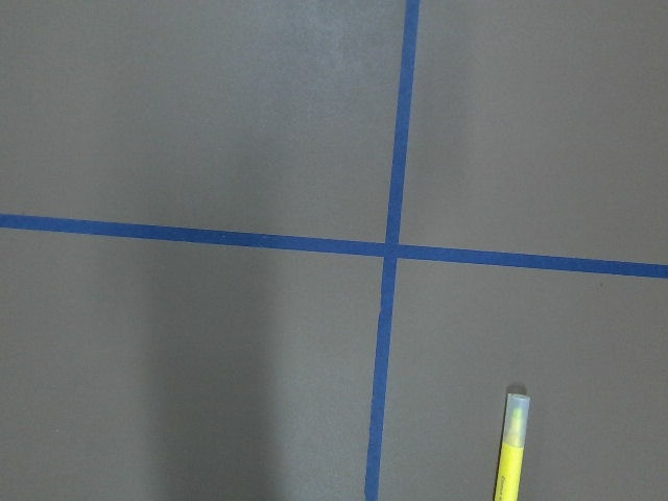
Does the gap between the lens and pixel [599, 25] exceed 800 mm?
No.
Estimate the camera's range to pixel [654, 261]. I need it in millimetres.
368
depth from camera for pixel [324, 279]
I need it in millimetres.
363
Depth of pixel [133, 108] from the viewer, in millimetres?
360
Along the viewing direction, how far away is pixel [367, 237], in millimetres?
364
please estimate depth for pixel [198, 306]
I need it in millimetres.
361
